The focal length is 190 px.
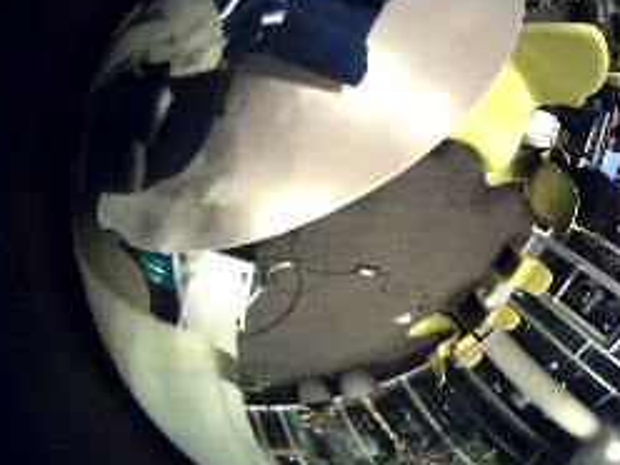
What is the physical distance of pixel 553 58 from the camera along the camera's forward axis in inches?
2.07

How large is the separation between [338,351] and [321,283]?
1.21m

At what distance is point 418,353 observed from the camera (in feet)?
9.23

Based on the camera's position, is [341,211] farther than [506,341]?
No

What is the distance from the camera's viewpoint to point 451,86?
5.12 inches

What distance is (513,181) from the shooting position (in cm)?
90.0

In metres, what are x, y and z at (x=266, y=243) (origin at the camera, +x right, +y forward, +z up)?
(-0.255, 1.177, -0.067)

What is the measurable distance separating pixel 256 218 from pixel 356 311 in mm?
1664

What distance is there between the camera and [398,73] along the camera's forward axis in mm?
131

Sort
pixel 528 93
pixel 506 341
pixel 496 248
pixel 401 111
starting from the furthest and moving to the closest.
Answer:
pixel 506 341
pixel 496 248
pixel 528 93
pixel 401 111

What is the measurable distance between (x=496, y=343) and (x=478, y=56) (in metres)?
3.81

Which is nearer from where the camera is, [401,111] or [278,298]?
[401,111]

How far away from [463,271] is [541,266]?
1201 mm

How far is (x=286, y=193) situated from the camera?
0.20 m

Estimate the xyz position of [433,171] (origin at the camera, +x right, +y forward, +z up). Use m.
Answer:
(0.747, 0.955, 0.382)

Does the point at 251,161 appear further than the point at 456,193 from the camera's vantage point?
No

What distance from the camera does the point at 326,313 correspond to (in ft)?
5.29

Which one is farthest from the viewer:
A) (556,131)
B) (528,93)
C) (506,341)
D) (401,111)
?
(506,341)

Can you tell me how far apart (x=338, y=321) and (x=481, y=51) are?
191.2 cm

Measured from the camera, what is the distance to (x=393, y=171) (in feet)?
0.63

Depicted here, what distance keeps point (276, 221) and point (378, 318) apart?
75.98 inches

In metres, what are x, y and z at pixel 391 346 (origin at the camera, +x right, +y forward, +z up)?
(0.917, 2.284, -1.608)

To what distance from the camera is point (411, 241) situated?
126.4 cm
